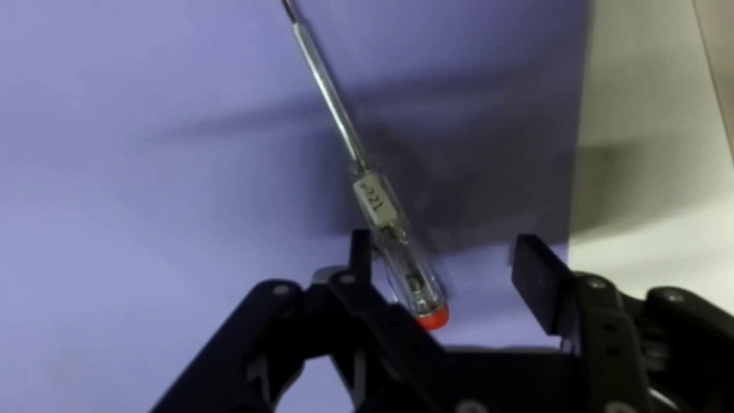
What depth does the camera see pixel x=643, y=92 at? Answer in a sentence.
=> I'd estimate 159 mm.
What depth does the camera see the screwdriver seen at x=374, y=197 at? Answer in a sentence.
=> I'd estimate 160 mm.
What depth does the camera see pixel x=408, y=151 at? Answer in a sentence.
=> I'd estimate 165 mm.
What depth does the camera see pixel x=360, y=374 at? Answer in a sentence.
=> I'd estimate 104 mm.
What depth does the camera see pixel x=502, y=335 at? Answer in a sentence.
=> I'd estimate 195 mm.
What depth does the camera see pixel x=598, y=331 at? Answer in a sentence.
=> I'd estimate 94 mm.
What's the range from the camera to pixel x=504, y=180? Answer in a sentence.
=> It's roughly 170 mm from the lens.
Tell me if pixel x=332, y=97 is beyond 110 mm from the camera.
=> Yes.
